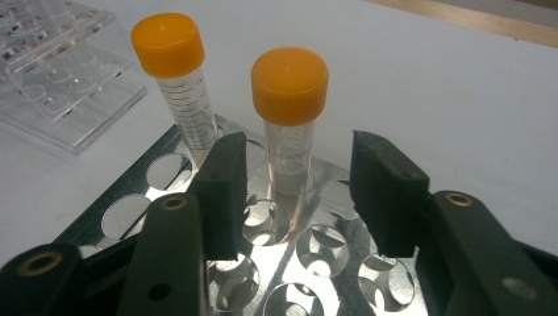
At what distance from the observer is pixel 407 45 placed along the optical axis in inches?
12.42

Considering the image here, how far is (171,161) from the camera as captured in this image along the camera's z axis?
0.408 ft

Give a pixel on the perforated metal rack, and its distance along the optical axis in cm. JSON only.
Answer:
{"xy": [130, 198], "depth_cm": 11.3}

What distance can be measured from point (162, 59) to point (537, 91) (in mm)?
343

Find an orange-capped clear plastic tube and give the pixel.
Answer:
(290, 124)

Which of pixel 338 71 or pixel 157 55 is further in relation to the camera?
pixel 338 71

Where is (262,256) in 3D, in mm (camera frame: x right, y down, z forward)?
(-6, 34, 100)

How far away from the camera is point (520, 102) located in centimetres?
26.5

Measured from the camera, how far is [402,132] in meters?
0.237

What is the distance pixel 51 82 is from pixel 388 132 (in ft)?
0.824

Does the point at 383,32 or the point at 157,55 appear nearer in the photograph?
the point at 157,55

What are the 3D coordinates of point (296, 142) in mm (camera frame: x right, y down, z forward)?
(6, -5, 89)

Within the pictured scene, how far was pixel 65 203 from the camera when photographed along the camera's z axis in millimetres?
190

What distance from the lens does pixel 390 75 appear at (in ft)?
0.928

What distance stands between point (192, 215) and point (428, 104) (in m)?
0.256

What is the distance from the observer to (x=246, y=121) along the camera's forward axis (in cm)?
23.9

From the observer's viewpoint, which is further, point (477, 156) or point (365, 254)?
point (477, 156)

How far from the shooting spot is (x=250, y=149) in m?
0.128

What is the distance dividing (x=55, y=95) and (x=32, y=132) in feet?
0.178
